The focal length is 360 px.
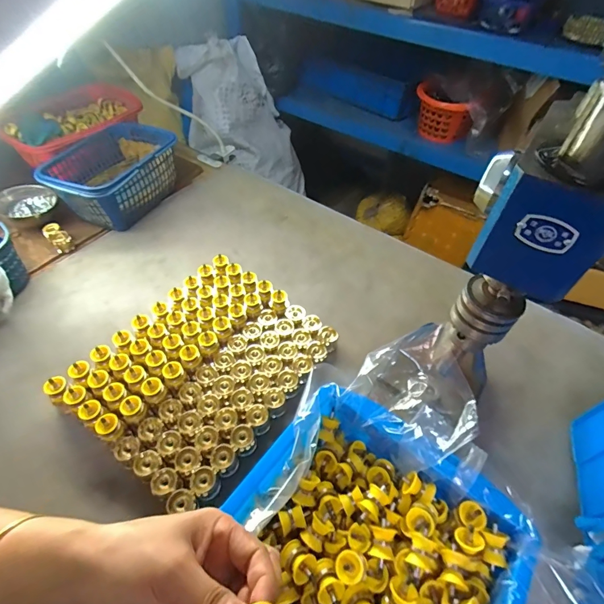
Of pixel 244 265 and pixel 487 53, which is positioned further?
pixel 487 53

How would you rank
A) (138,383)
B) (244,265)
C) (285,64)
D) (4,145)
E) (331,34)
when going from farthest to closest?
(285,64)
(331,34)
(4,145)
(244,265)
(138,383)

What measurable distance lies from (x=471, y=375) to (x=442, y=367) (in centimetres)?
13.4

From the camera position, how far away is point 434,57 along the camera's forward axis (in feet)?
3.26

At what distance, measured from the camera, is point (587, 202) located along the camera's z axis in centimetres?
20.0

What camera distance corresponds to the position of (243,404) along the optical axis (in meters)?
0.48

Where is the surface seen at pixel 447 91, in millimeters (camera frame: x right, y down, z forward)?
(428, -617, 1061)

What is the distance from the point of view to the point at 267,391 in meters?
0.49

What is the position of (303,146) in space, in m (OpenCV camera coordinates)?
(0.008, -0.664, 1.544)

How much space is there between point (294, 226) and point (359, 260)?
0.16 metres

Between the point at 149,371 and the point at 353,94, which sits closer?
the point at 149,371

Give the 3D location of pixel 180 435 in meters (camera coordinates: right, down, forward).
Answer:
(-0.153, 0.167, 0.453)

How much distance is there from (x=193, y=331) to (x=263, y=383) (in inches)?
4.99

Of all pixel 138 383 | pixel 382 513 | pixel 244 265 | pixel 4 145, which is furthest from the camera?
pixel 4 145

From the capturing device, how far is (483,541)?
1.065 feet

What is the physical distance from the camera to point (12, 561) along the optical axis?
0.23 meters

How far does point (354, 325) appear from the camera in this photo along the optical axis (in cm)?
59.6

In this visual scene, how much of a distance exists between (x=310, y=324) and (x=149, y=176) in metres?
0.45

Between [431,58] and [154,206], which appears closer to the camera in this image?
[154,206]

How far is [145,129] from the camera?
776mm

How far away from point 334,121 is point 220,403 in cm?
117.4

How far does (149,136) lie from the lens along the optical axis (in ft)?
2.62

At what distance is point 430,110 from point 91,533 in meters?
1.20
